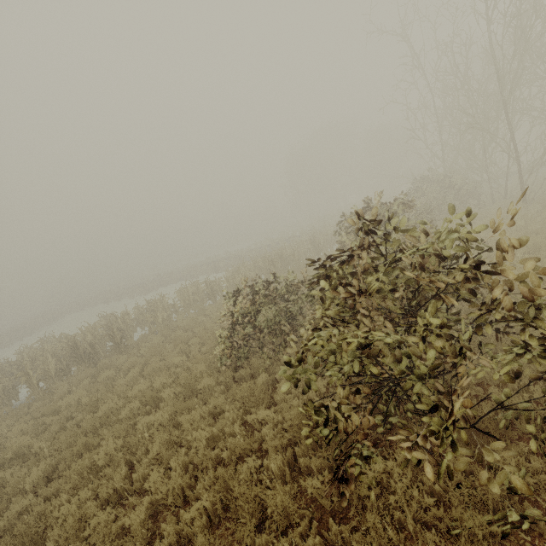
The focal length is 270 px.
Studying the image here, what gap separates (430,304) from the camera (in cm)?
355

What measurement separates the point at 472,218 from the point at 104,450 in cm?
821

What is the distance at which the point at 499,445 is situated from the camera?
8.41 feet

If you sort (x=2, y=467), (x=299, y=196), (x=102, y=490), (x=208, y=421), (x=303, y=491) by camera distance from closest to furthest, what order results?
(x=303, y=491), (x=102, y=490), (x=208, y=421), (x=2, y=467), (x=299, y=196)

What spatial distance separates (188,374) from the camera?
29.4 ft

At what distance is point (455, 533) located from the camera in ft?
9.73

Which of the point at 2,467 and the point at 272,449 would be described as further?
the point at 2,467

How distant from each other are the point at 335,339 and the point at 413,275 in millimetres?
1286

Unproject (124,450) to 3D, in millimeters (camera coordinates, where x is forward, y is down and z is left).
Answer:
(6312, 4093, 3442)

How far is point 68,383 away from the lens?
1226 cm

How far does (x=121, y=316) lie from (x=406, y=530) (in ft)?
54.1

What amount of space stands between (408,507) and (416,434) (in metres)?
1.36

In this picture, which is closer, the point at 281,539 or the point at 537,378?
the point at 537,378

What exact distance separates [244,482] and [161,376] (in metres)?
5.27

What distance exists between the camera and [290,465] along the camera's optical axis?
480 centimetres

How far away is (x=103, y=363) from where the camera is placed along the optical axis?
1266 cm

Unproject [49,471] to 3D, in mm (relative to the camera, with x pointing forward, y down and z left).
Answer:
(6688, 4859, 5465)

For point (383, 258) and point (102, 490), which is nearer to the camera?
point (383, 258)

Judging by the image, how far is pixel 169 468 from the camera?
19.1ft

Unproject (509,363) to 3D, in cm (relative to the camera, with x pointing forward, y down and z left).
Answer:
(307, 102, -266)

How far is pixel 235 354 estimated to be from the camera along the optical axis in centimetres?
820

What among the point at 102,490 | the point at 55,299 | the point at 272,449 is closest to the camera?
the point at 272,449
